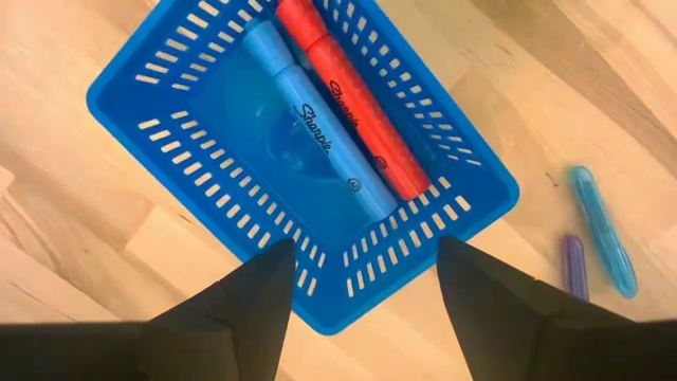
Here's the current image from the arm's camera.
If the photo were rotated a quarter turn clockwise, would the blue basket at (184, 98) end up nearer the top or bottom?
top
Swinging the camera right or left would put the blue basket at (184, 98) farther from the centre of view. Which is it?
right
